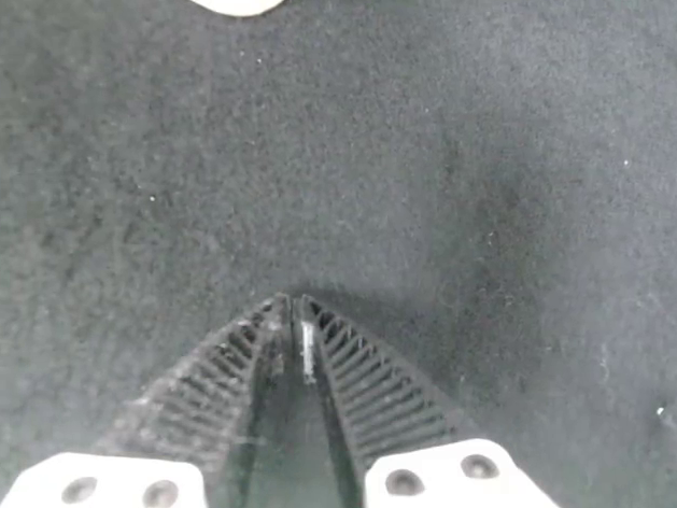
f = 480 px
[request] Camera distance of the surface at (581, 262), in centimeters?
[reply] Depth: 15.2 cm.
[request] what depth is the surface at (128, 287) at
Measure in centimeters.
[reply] The camera is 12.0 cm from the surface at (128, 287).
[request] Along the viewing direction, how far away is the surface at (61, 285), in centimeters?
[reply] Approximately 11.7 cm.
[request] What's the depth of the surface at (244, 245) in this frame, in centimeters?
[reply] Maybe 12.7 cm.
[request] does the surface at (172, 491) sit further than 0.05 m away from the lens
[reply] Yes
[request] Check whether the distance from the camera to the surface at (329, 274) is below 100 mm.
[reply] No
